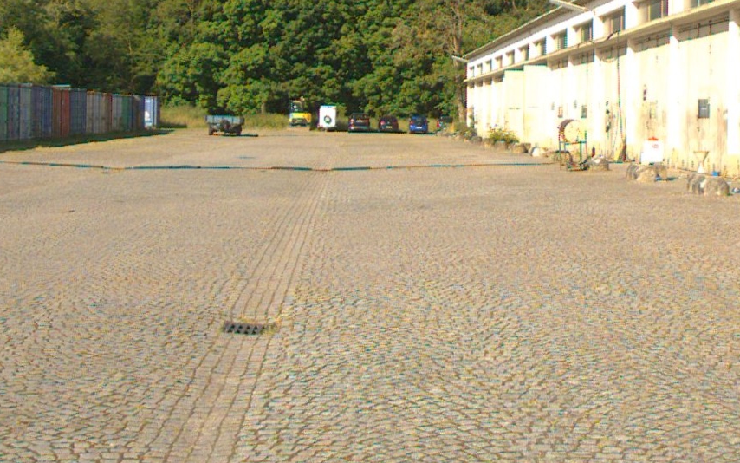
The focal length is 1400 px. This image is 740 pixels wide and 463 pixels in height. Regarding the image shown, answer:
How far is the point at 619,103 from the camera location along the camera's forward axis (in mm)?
45967

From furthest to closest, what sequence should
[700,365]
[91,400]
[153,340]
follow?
[153,340], [700,365], [91,400]

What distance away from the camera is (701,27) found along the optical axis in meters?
34.9

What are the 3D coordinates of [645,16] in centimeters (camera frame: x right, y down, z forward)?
(853, -634, 4259)

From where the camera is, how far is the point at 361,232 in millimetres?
18616

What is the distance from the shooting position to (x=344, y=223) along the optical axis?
20120mm

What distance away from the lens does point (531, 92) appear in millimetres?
61790

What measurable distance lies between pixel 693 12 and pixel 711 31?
1.02 m

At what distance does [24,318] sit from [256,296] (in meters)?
2.43

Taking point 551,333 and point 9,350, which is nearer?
point 9,350

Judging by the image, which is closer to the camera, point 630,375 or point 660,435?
point 660,435

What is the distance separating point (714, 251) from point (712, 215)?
4990 millimetres

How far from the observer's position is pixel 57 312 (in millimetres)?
10923

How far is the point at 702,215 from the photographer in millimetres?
20163

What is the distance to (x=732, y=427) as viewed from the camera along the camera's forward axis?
6800mm

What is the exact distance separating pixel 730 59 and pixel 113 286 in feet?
72.4

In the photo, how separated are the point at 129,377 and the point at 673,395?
320 cm

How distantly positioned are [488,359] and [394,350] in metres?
0.71

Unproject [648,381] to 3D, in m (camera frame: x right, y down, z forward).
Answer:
(1.62, 0.83, 8.15)

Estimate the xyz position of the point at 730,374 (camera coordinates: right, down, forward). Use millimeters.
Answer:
(2109, 798, 8153)

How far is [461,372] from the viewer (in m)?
8.51

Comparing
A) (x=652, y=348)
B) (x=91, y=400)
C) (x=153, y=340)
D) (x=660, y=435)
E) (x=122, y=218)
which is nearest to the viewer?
(x=660, y=435)
